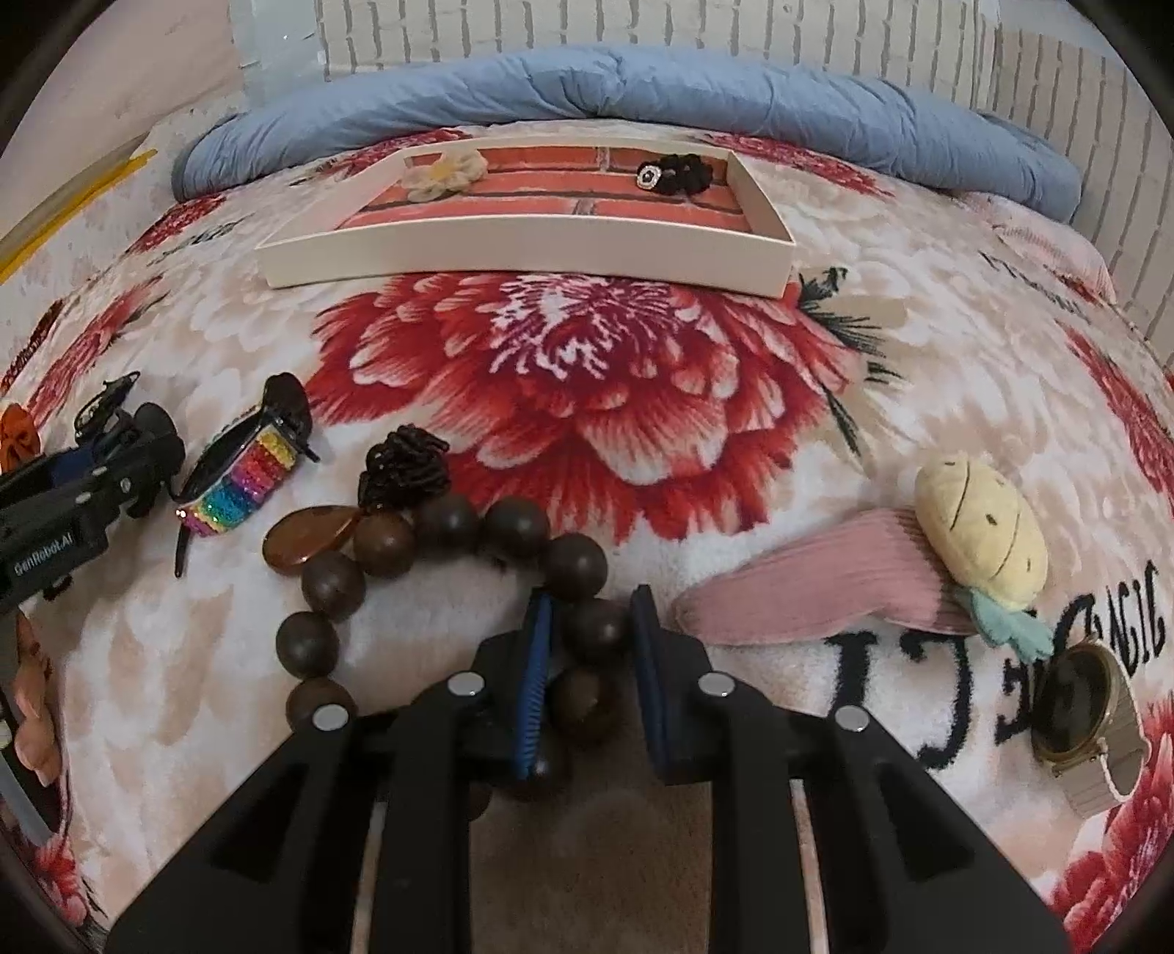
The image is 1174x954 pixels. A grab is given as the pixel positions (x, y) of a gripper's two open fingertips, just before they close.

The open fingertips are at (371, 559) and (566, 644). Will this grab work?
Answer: No

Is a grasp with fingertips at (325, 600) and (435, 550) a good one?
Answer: No

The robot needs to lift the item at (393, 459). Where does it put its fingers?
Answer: [[259, 626], [518, 517]]

